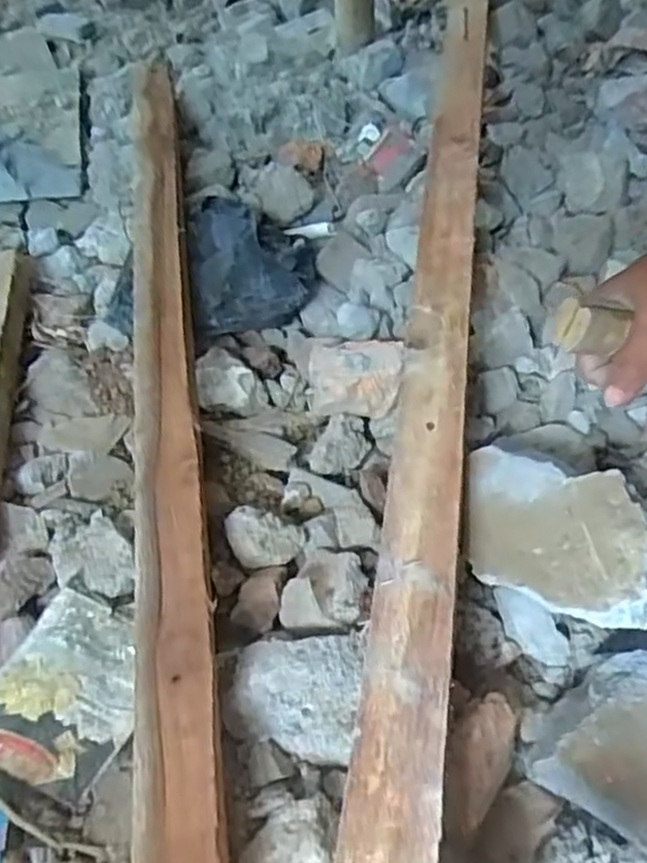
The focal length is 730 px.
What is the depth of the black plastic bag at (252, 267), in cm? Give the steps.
Edges: (215, 195), (215, 338)
Real size ≈ 16.2 cm
Size in pixels = 338 − 195 = 143 px
Distance = focal length × real size ÷ size in pixels = 730 × 16.2 ÷ 143 = 82.7 cm
